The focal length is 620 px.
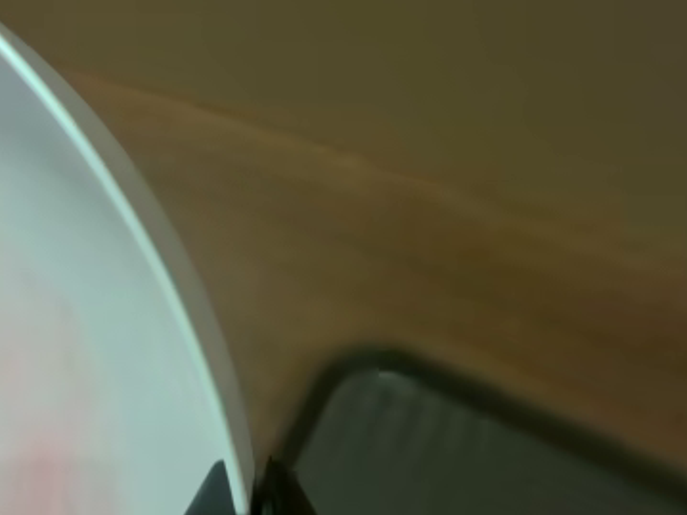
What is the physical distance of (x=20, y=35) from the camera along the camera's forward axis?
1.785 ft

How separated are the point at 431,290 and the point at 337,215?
8.9 centimetres

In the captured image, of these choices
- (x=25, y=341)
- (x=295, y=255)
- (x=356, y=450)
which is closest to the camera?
(x=25, y=341)

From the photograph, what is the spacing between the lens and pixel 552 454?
1.219 ft

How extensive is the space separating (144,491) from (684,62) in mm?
383

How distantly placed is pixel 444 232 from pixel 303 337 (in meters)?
0.140

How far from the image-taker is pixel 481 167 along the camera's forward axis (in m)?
0.474

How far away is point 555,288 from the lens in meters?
0.449

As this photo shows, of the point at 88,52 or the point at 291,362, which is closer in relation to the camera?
the point at 291,362

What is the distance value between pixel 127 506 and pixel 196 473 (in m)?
0.016

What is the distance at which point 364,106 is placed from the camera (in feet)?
1.541

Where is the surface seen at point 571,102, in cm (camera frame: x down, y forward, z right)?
(-9.7, 41.4, 14.0)

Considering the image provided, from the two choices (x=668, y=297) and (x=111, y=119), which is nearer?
(x=668, y=297)

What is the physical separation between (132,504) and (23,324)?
1.44 inches

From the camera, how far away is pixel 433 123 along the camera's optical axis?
46.0 cm

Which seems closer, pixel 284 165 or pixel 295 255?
pixel 295 255

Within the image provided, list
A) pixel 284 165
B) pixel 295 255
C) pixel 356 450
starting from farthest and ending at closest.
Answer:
1. pixel 284 165
2. pixel 295 255
3. pixel 356 450

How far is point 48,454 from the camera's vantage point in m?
0.105

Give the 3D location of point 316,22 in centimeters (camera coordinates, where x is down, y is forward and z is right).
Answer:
(-16.4, 43.4, -2.0)

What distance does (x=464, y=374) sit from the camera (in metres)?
0.395

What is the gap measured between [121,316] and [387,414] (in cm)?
29.6

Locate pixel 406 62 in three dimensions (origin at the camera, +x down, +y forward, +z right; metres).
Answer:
(-0.132, 0.432, 0.041)

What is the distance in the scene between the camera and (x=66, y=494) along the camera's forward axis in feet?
0.345
